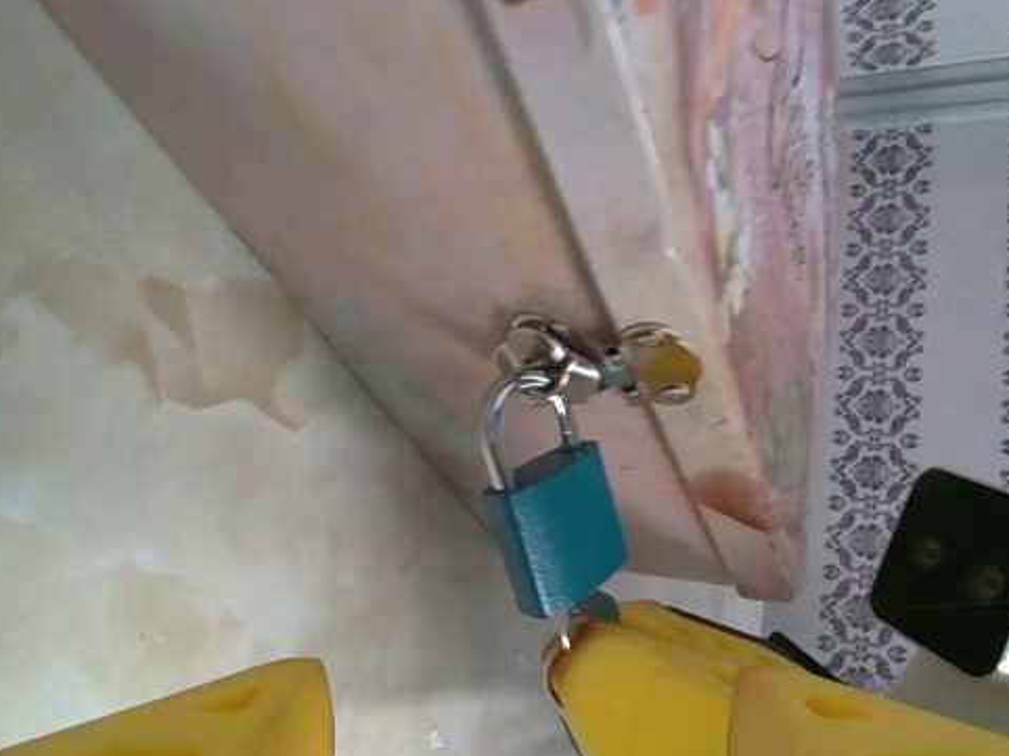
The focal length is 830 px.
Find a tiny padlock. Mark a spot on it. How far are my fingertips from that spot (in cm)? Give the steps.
Where the fingertips would meet: at (531, 705), depth: about 9.4 cm
Tiny padlock: at (553, 522), depth: about 14.4 cm
Ahead = object depth - fingertip depth = 14.4 - 9.4 = 5.0 cm
Right of the fingertips: about 0.4 cm
Down from the fingertips: about -1.4 cm
Total distance = sqrt(ahead^2 + right^2 + down^2) = sqrt(5.0^2 + 0.4^2 + (-1.4)^2) = 5.2 cm
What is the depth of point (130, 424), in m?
0.136
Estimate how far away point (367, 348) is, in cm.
17.6
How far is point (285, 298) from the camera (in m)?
0.167
